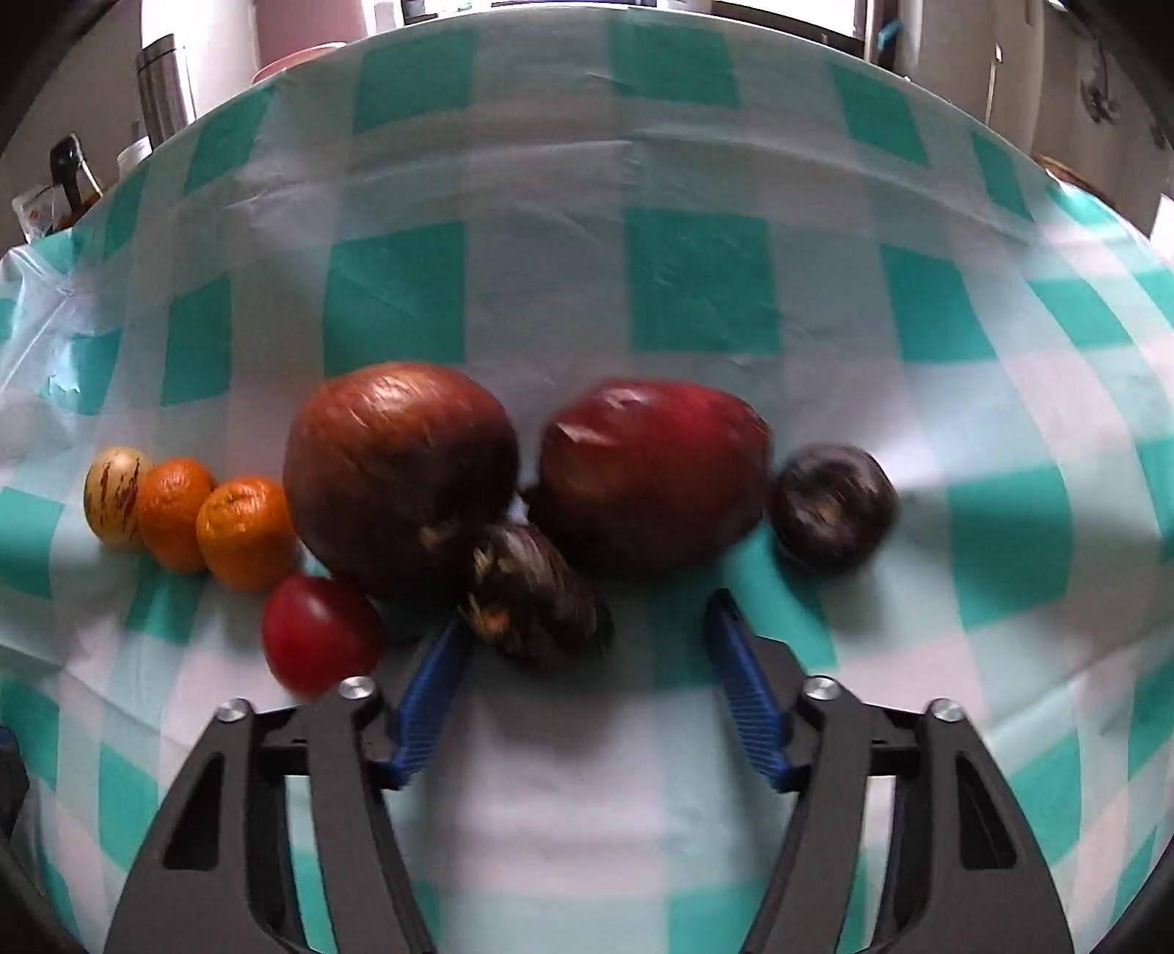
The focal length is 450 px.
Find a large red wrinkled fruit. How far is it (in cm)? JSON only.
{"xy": [654, 481], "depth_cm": 9.7}
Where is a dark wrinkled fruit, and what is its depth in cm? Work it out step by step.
Pixel: (540, 606)
Edges: (475, 547), (577, 655)
Apparent size = √((577 - 475)² + (655 - 547)²) = 149 px
True size ≈ 3.4 cm
Depth = focal length × true size / apparent size = 450 × 3.4 / 149 = 10.3 cm
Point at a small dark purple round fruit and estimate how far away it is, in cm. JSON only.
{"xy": [833, 507], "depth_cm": 11.8}
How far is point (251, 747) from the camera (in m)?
0.05
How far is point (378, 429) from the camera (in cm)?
9.2
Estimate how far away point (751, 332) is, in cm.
14.7
